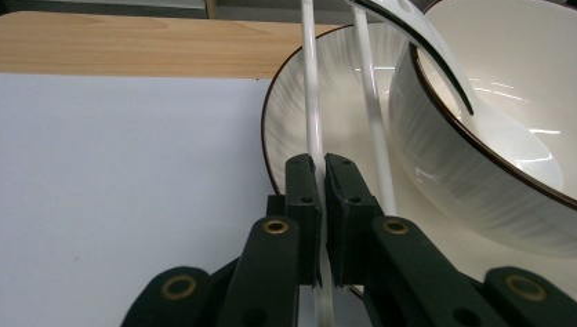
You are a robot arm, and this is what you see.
Say the depth of the spot at pixel column 95, row 32. Reply in plain English.

In this image, the depth of the spot at pixel column 95, row 32 is roughly 22.8 centimetres.

Guess how far the spot at pixel column 442, row 15 is from the lens. Reply in plain English.

The picture puts the spot at pixel column 442, row 15 at a depth of 12.3 centimetres.

What's the depth to the spot at pixel column 55, row 51? Reply in plain English.

The camera sees the spot at pixel column 55, row 51 at a depth of 21.2 centimetres.

am i right that the spot at pixel column 167, row 50 is further from camera than the spot at pixel column 180, row 127
(yes/no)

yes

Depth of the spot at pixel column 505, row 68 from the viewer? Reply in plain English.

The spot at pixel column 505, row 68 appears at a camera distance of 14.2 centimetres.

